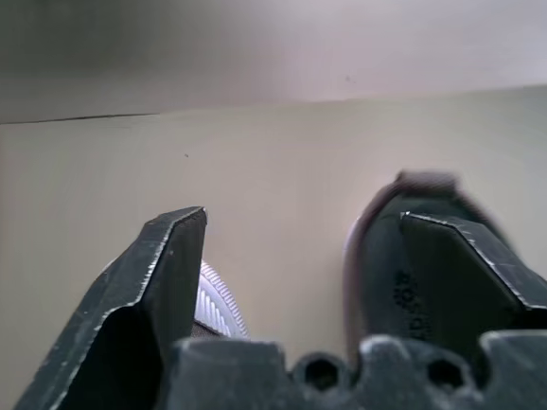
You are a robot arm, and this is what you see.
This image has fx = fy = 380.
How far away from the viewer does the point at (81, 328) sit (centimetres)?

6

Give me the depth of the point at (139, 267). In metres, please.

0.07

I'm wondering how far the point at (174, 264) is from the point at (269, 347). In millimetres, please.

26

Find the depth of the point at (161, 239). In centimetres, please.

7

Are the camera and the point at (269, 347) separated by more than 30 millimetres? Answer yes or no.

yes

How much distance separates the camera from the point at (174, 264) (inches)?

3

